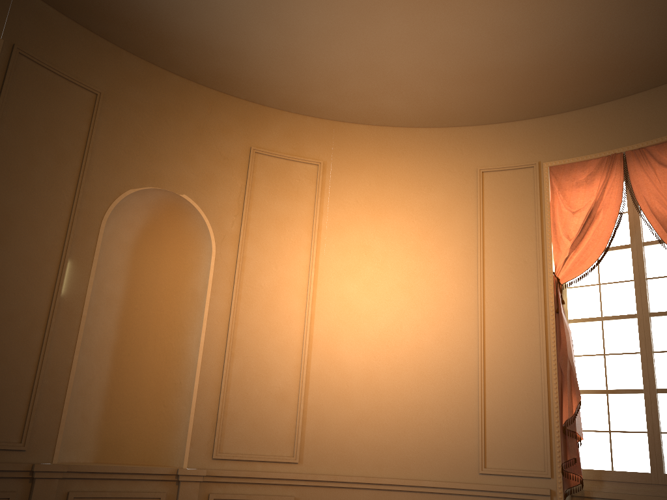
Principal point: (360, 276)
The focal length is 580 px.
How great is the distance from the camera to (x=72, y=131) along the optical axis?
4.50 m

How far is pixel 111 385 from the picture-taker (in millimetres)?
4787

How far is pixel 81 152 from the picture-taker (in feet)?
14.8

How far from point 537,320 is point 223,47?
11.6 ft

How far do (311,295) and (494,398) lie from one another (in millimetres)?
1836

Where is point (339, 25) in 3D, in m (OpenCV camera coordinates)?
(-0.17, -1.97, 4.52)

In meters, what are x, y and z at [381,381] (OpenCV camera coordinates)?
(0.19, 0.93, 5.11)

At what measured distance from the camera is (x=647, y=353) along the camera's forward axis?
4.68 meters

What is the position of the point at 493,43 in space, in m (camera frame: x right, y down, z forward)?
(1.07, -1.86, 4.62)

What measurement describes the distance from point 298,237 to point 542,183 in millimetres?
2318

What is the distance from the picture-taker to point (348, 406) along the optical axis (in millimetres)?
5033

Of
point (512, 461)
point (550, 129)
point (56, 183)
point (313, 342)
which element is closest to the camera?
point (56, 183)

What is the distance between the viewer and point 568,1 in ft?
13.7

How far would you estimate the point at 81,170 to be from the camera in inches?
177

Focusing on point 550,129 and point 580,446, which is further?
point 550,129

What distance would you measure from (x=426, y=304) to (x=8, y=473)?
3449 millimetres

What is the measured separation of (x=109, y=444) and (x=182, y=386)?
0.72 meters

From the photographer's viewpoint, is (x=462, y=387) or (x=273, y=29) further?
(x=462, y=387)

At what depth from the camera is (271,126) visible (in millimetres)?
5606

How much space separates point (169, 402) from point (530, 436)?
3.03m

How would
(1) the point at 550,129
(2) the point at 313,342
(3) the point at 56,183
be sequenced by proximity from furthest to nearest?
1. (1) the point at 550,129
2. (2) the point at 313,342
3. (3) the point at 56,183

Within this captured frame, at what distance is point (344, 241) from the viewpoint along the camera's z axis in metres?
5.47

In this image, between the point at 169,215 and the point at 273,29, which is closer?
the point at 273,29
